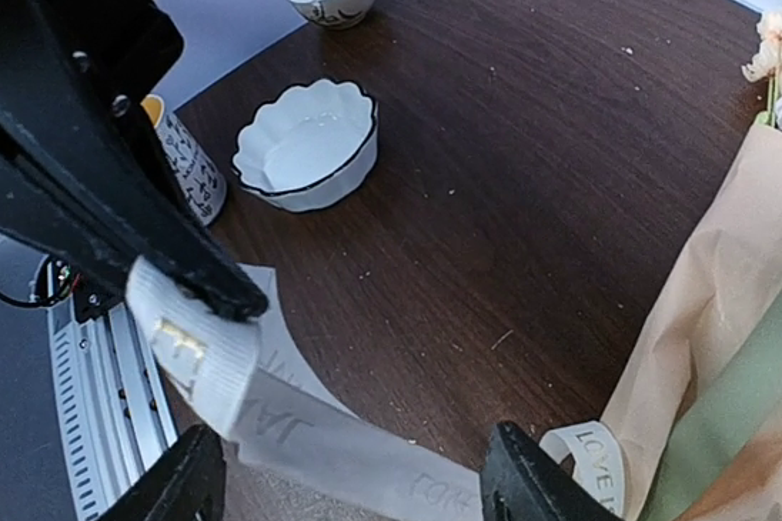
**Question:** Looking through the wrist camera, on which side of the gripper would you find the green strip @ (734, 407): left or right?
A. left
B. right
**Answer:** B

**Question:** Which half, top or bottom, does the green strip occupy after the frame is given a three-quarter turn clockwise?
A. top
B. bottom
**Answer:** A

